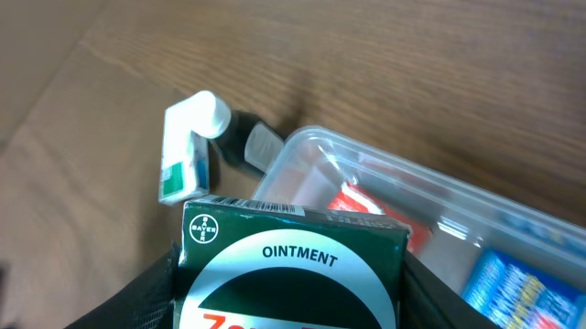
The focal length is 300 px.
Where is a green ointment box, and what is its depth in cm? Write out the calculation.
Position in the image: (289, 266)
Endpoints: (180, 260), (398, 284)
Span in pixels = √((398 - 180)² + (284 - 260)²) = 219 px
Real span ≈ 5.8 cm
Depth = focal length · real span / span in pixels = 300 · 5.8 / 219 = 7.9 cm
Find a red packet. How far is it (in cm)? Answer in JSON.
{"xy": [352, 200], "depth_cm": 21.7}
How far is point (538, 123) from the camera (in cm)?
21.7
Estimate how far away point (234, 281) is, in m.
0.077
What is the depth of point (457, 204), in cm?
15.9
